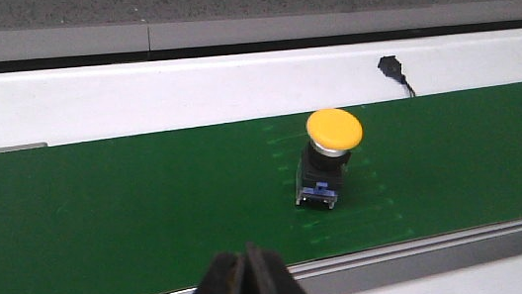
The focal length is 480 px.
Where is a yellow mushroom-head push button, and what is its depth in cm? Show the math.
Position in the image: (334, 130)
Opposite edges: (320, 201), (338, 109)
Span in the image = √((338 - 320)² + (201 - 109)²) = 94 px
Physical span ≈ 6.8 cm
Depth = focal length · physical span / span in the image = 480 · 6.8 / 94 = 34.7 cm
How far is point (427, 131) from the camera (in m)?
0.438
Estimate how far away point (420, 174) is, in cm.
40.3
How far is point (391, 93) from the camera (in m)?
0.577
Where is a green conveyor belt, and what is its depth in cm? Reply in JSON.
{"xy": [48, 233], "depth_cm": 34.2}
